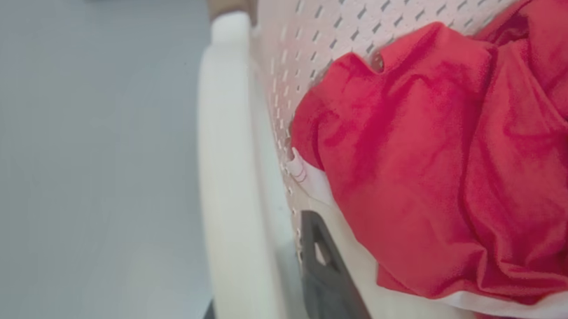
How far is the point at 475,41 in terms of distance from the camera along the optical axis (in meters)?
0.177

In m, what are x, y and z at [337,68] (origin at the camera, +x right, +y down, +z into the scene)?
(0.028, -0.047, 0.178)

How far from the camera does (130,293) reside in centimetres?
21.0

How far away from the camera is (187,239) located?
217 millimetres

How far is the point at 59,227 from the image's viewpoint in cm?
21.4

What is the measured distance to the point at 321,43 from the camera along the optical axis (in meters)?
0.162

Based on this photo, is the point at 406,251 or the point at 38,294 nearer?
the point at 406,251

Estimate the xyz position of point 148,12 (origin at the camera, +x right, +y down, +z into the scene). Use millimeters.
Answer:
(-93, -101, 238)

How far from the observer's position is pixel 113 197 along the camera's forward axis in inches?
8.62

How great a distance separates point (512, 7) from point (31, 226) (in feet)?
1.004

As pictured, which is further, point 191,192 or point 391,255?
point 191,192

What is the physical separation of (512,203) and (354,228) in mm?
80

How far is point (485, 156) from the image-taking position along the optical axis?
172 mm

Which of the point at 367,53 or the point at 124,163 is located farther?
the point at 124,163

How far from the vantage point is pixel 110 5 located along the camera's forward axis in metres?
0.237

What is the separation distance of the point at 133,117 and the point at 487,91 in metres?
0.212

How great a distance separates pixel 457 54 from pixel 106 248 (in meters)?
0.233

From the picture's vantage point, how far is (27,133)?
22.2 cm

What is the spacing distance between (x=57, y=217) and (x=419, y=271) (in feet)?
0.712

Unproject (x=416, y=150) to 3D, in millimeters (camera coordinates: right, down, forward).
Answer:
(70, -5, 180)

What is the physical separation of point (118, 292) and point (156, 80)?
139 millimetres
